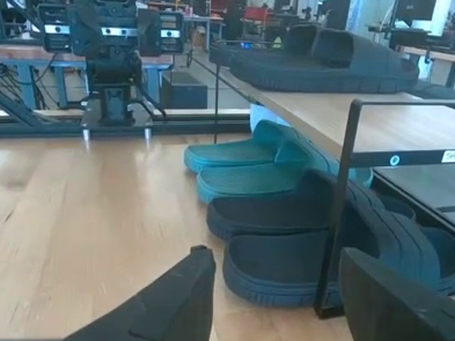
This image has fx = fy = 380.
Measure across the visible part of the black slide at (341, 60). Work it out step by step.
Physical span ≈ 23.0 cm
Endpoints: (230, 59), (412, 62)
Apparent span = sqrt((412 - 230)^2 + (62 - 59)^2) = 182 px
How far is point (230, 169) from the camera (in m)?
0.519
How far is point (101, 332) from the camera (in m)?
0.058
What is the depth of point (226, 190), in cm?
46.2
